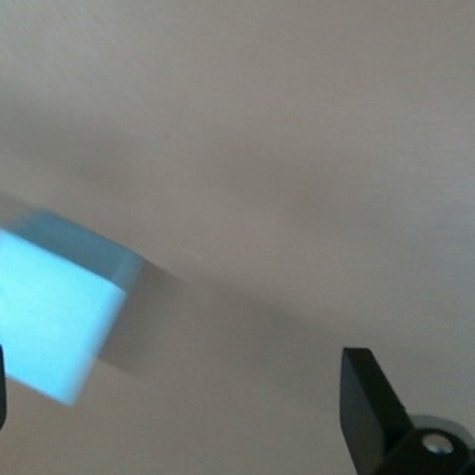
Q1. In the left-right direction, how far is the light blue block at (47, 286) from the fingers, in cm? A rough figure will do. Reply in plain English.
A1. The lateral shift required before the jaws line up with the light blue block at (47, 286) is 6 centimeters to the left.

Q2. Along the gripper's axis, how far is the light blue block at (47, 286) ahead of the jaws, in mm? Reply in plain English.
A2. Along the gripper's pointing direction, the light blue block at (47, 286) lies ahead of the fingertips by 89 millimeters.

